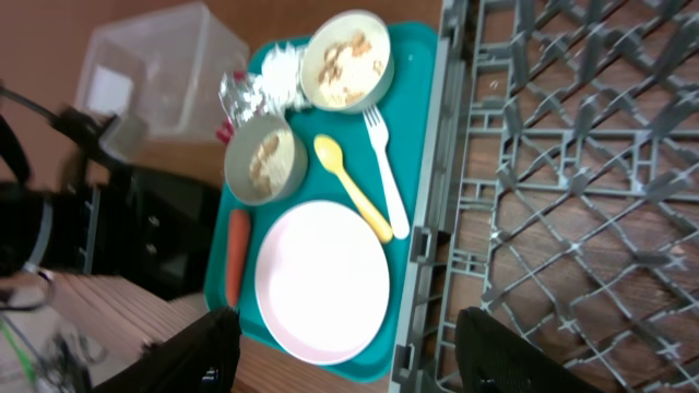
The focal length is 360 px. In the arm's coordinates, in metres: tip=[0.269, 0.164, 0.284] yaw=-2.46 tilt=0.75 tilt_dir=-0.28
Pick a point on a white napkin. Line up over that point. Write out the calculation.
White napkin: pixel (282, 71)
Spot straight below the gripper: (484, 275)
Gap right in the image ≈ -0.230 m
Gap up in the image ≈ 0.253 m
Image right, in the arm's axes = (cos(yaw), sin(yaw)) = (cos(-2.46), sin(-2.46)) = (-0.777, -0.630)
Image up, in the arm's axes = (-sin(yaw), cos(yaw)) = (0.630, -0.777)
Move = gap right · image right + gap up · image up = -0.230 · (-0.777, -0.630) + 0.253 · (0.630, -0.777) = (0.338, -0.052) m
Target = tip + move = (0.269, 0.164) + (0.338, -0.052) = (0.607, 0.112) m
Length of the move = √(0.338² + (-0.052)²) = 0.342 m
Already lined up (within 0.02 m)? 0.342 ≥ 0.02, so no
